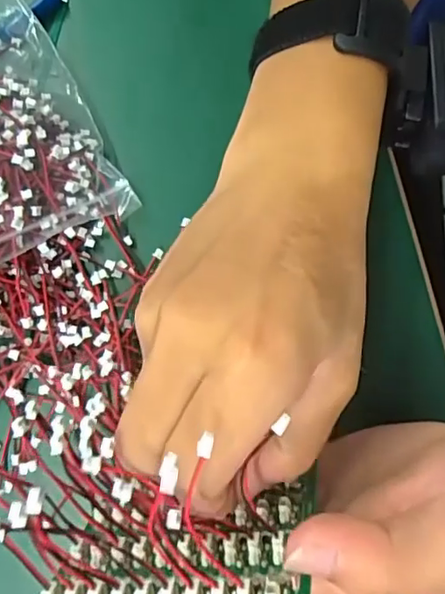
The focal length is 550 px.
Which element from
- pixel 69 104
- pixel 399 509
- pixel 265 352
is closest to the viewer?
pixel 265 352

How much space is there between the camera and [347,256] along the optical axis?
180 millimetres

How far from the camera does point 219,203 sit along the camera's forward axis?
0.625ft

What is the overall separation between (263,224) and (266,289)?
2.6cm

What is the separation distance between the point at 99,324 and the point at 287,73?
145mm

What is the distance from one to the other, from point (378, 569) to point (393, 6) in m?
0.191

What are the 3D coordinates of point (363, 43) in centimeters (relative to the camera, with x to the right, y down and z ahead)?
(5.2, -9.4, 19.0)

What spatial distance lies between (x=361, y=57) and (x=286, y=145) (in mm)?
45

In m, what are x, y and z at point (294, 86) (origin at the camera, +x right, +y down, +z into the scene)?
(0.027, -0.080, 0.198)

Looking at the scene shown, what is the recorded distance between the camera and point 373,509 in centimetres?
19.2

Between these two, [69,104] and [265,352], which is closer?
[265,352]

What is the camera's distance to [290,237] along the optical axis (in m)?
0.172

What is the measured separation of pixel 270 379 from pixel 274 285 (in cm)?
2.6

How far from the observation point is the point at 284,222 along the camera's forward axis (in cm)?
17.6

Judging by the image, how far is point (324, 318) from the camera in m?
0.163

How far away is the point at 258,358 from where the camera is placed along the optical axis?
149mm

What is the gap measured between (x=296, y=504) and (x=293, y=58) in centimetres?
16.1

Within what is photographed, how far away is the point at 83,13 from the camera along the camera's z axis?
0.958 ft

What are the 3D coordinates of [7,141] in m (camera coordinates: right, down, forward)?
(-0.100, -0.073, 0.247)

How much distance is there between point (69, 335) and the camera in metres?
0.263

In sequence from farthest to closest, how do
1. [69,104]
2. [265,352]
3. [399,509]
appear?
[69,104], [399,509], [265,352]
